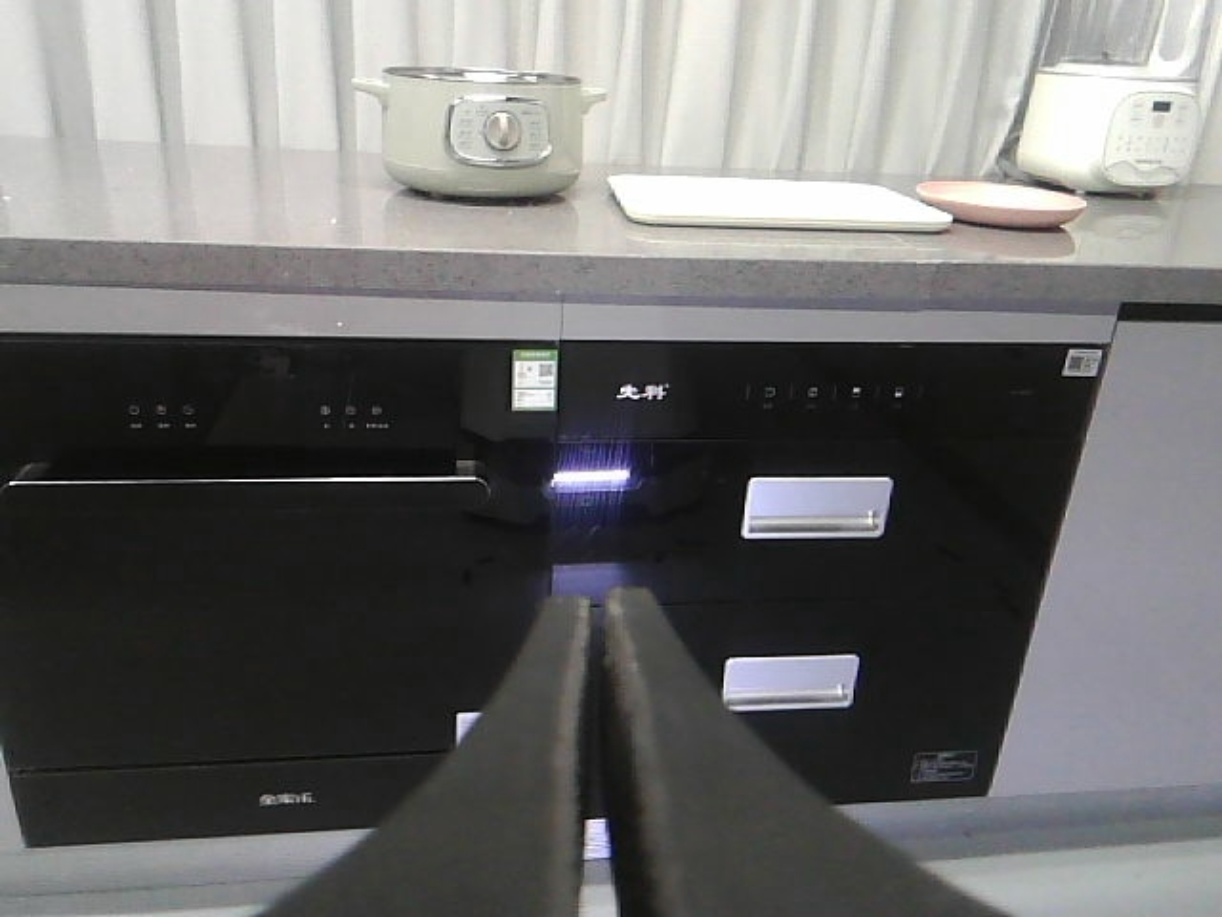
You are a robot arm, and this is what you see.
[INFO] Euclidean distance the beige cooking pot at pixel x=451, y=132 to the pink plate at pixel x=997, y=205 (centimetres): 63.4
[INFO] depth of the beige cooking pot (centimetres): 104.0
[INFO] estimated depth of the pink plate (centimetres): 110.4
